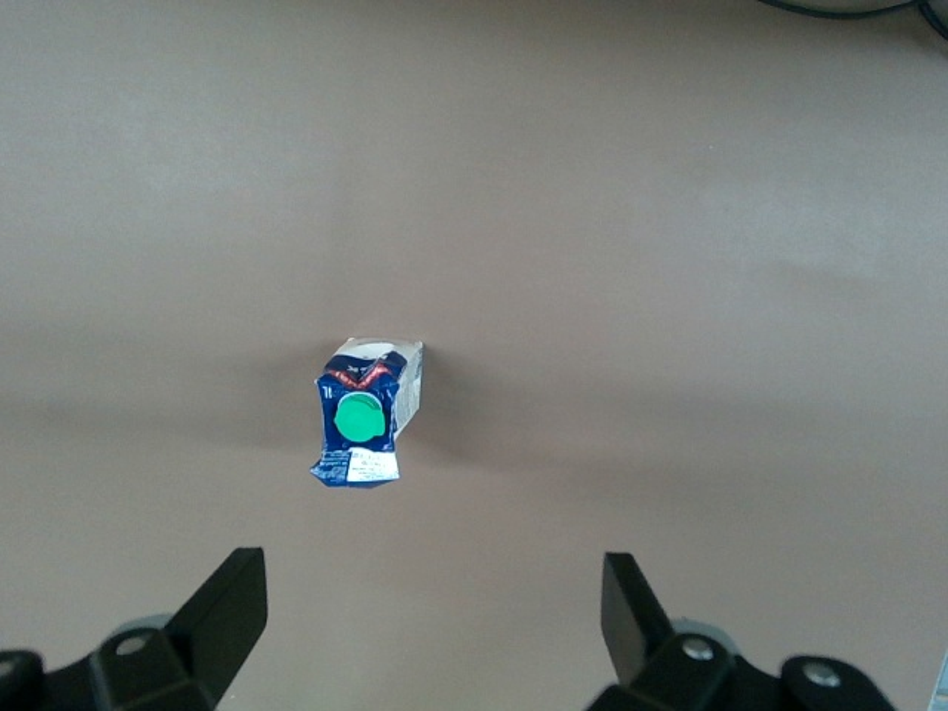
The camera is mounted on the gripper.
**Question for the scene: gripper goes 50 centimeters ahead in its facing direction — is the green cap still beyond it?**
no

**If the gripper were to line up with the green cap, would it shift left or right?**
To grasp the green cap, the jaws have to slide left.

